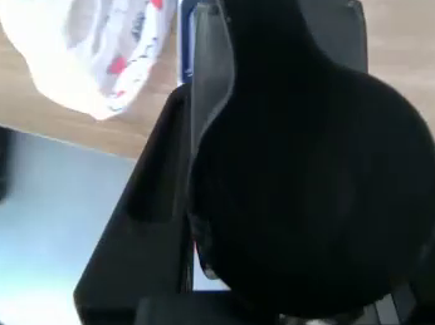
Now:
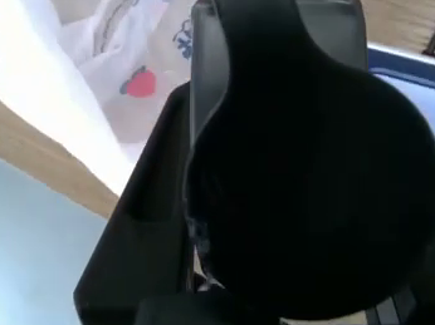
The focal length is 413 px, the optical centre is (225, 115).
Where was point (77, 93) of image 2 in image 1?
[74, 70]
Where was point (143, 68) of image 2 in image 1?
[118, 55]
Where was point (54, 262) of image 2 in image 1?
hidden
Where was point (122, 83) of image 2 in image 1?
[107, 67]
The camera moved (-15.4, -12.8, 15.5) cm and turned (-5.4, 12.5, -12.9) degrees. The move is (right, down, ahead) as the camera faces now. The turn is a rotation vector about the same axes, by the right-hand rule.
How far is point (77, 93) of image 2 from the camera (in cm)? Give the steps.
In image 1: (74, 70)
Lens distortion: small
With the camera's turn undone = (74, 70) rotated by (5.4, -12.5, 12.9) degrees = (-21, -25)
Disparity in y = -25 - 93 = -118 px
Pixels from centre = -25 - 115 = -140 px
Depth = (focal length * move down - pixels from centre * move ahead) / disparity = (413 * (-12.8) - (-140) * 15.5) / (-118) = (-5286.4 - (-2170)) / (-118) = -3116.4 / (-118) = 26.4 cm
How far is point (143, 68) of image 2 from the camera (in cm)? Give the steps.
In image 1: (118, 55)
Lens distortion: small
With the camera's turn undone = (118, 55) rotated by (5.4, -12.5, 12.9) degrees = (35, -28)
Disparity in x = 35 - 143 = -108 px
Pixels from centre = 35 - 225 = -190 px
Depth = (focal length * move right - pixels from centre * move ahead) / disparity = (413 * (-15.4) - (-190) * 15.5) / (-108) = (-6360.2 - (-2945)) / (-108) = -3415.2 / (-108) = 31.6 cm
